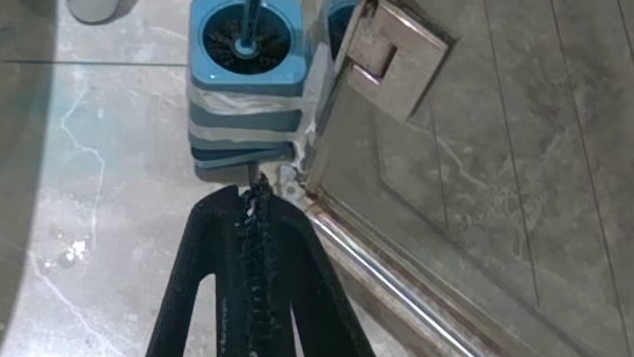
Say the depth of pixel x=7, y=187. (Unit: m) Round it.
0.74 metres.

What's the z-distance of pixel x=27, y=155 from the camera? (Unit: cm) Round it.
76 centimetres.

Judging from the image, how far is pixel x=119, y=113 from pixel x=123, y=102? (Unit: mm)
14 millimetres.

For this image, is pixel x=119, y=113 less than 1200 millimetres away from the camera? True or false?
True.

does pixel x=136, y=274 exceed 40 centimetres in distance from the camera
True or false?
True.

